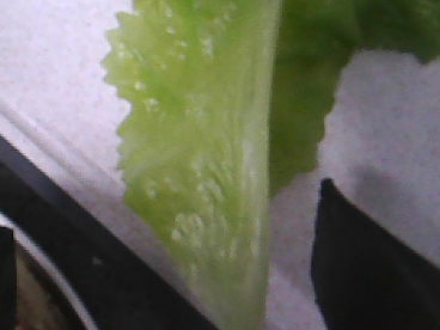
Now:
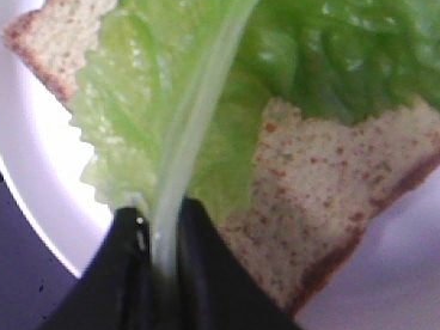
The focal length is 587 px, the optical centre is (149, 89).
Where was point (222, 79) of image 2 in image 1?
moved
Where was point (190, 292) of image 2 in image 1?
on the gripper
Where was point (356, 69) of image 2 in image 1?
moved
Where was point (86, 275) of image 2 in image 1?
on the gripper
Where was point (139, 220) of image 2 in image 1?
on the gripper
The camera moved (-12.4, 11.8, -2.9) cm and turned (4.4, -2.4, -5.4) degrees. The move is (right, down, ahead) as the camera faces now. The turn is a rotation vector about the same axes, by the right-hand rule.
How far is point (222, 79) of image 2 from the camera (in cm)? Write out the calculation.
Match in image 1: it moved, so can't triangulate
Depth ≈ 11.9 cm
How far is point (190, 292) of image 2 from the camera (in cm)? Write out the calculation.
Match in image 1: it moves with the camera, so can't triangulate
Depth ≈ 8.3 cm
